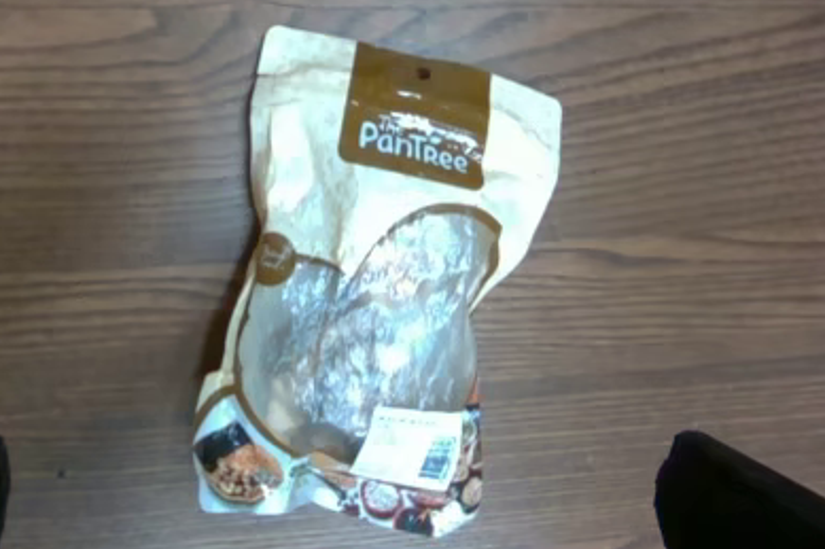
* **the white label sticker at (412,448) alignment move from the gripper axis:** 38 mm right, then 158 mm down
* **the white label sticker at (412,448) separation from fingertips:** 230 mm
